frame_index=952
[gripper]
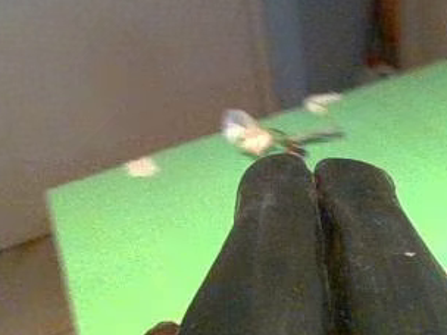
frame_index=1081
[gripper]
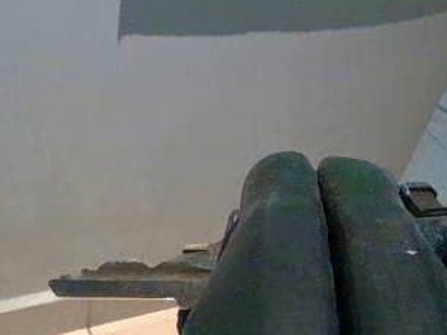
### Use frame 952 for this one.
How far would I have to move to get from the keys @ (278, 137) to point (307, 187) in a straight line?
A string stretched from the keys @ (278, 137) to point (307, 187) would measure 64.9 centimeters.

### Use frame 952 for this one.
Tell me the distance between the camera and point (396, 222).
The photo places point (396, 222) at a depth of 7.3 centimeters.

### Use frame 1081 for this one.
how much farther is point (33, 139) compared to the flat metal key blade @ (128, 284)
Relative to the flat metal key blade @ (128, 284), point (33, 139) is further back by 63.1 centimeters.

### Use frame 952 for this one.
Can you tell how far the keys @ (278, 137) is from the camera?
The depth of the keys @ (278, 137) is 73.0 centimeters.

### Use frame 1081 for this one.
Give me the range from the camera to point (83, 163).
Point (83, 163) lies at roughly 80.4 centimeters from the camera.

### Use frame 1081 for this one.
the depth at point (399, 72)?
The depth at point (399, 72) is 94.0 centimeters.

